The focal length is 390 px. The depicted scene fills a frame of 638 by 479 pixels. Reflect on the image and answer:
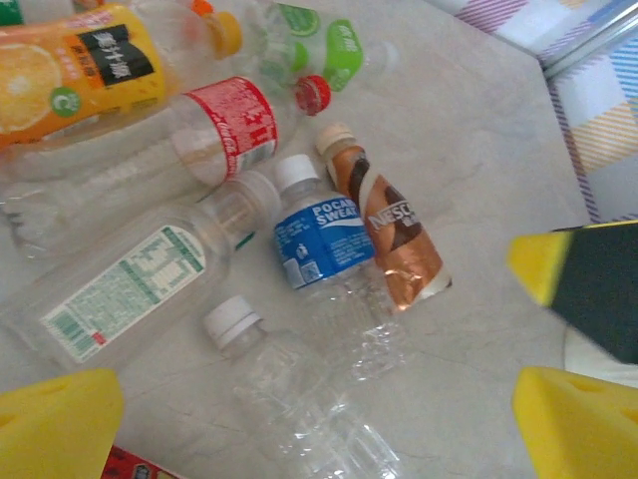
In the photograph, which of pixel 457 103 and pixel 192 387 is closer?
pixel 192 387

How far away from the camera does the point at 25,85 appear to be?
0.631ft

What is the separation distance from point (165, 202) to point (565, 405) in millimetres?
223

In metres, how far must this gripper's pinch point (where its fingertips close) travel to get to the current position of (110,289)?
0.130

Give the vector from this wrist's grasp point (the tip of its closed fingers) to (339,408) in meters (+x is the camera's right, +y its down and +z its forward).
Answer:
(0.018, 0.087, 0.191)

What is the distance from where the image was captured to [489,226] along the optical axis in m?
0.449

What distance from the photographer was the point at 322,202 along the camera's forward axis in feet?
0.847

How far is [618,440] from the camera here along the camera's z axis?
0.064 m

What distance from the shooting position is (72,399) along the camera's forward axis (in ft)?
0.246

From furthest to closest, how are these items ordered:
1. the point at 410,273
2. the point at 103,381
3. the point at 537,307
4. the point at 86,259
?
the point at 537,307 → the point at 410,273 → the point at 86,259 → the point at 103,381

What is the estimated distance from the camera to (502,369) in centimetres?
38.6

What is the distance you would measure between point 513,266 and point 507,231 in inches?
11.85

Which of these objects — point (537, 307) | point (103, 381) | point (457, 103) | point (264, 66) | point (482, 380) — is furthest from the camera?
point (457, 103)

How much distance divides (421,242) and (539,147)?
1.329 ft

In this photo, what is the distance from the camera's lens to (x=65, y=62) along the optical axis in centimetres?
20.4

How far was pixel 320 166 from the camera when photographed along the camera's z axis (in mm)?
347

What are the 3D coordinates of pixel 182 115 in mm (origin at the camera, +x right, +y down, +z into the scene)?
(-76, -74, 229)

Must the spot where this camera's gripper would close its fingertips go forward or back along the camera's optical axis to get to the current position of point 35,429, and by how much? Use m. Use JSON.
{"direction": "back", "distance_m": 0.027}

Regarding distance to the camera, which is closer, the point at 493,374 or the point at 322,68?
the point at 322,68

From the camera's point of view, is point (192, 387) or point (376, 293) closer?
point (192, 387)

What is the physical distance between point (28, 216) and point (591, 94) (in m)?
0.810

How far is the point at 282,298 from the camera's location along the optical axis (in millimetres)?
288

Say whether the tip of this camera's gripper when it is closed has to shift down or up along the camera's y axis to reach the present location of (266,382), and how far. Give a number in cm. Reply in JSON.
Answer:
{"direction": "down", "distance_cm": 5.4}

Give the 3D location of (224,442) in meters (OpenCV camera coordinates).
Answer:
(-0.054, 0.124, 0.238)

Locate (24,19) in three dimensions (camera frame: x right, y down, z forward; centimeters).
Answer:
(-16.3, -12.5, 21.9)

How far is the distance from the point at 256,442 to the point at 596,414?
0.728ft

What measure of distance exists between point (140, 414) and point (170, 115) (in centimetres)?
17.4
